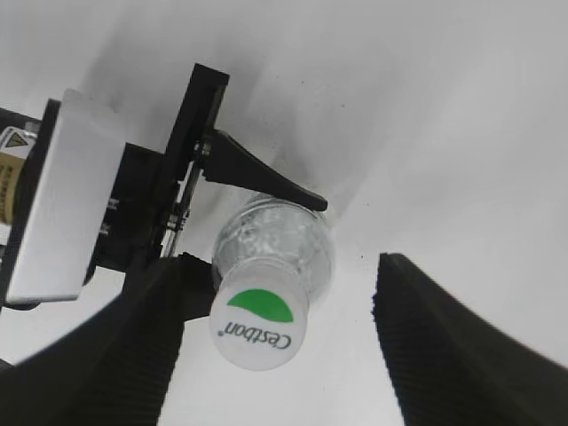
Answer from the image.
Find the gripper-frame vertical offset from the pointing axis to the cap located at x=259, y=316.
down by 1.6 centimeters
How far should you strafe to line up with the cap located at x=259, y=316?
left by 0.7 centimeters
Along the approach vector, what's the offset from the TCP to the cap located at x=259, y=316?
0.7 centimeters
